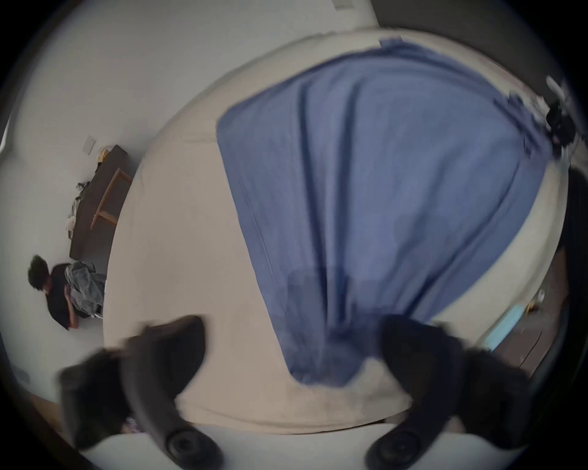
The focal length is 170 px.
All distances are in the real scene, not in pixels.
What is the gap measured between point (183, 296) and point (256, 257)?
4.73 inches

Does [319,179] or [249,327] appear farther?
[319,179]

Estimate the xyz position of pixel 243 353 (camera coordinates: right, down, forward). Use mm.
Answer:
(-48, 112, 136)

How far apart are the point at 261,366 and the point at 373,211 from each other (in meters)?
0.17

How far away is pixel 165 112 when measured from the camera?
80.2 centimetres

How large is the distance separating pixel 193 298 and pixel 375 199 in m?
0.23

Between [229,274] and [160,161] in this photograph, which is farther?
[160,161]

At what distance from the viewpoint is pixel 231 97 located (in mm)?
407

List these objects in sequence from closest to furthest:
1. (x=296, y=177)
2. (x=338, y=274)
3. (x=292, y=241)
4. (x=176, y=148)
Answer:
1. (x=338, y=274)
2. (x=292, y=241)
3. (x=296, y=177)
4. (x=176, y=148)

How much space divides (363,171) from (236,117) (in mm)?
319

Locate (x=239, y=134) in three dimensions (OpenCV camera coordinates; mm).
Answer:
(-99, -184, 271)

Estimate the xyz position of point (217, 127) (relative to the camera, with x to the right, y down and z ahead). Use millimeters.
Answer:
(-180, -254, 331)

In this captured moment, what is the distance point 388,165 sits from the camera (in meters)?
0.15

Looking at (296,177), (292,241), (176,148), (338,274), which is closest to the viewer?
(338,274)

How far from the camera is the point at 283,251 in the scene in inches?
6.18

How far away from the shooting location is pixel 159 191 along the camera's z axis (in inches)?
13.20

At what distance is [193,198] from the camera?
0.25 meters

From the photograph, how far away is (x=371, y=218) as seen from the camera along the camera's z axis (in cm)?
13.9

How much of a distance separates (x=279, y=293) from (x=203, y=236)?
0.431ft

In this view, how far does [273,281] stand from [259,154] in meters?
0.17

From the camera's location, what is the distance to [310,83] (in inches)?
10.13

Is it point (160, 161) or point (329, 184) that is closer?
point (329, 184)

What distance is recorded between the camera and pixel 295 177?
0.18m
